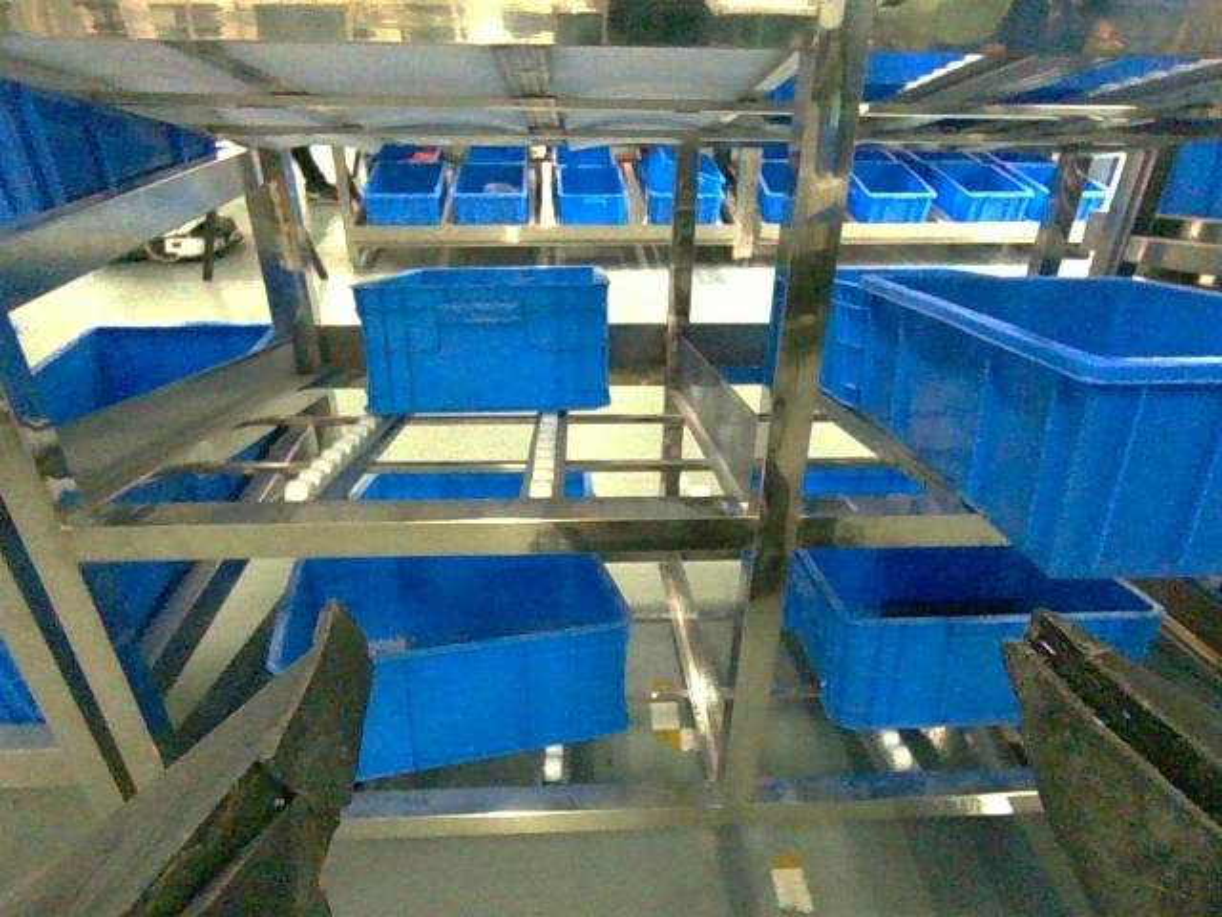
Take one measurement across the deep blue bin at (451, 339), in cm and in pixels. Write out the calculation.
Actual size ~ 29.8 cm
Endpoints: (364, 342), (605, 336)
Size in the image = sqrt((605 - 364)**2 + (342 - 336)**2) = 241 px
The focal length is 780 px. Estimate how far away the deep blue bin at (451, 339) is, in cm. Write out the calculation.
Depth = focal length * actual size / size in the image = 780 * 29.8 / 241 = 96.4 cm
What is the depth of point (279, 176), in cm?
115.9
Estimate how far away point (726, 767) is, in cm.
88.7
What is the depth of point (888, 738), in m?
1.025
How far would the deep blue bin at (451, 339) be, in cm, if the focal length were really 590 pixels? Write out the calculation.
Depth = focal length * actual size / size in the image = 590 * 29.8 / 241 = 73.0 cm
